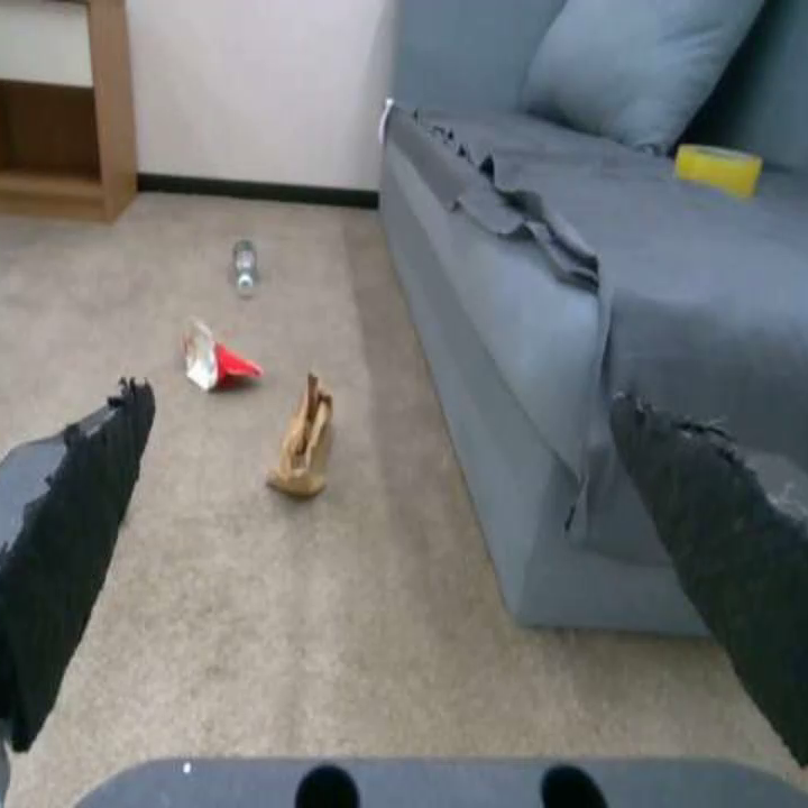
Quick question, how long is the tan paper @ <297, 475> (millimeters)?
It's 150 millimeters long.
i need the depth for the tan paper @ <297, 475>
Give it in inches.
Roughly 29.8 inches.
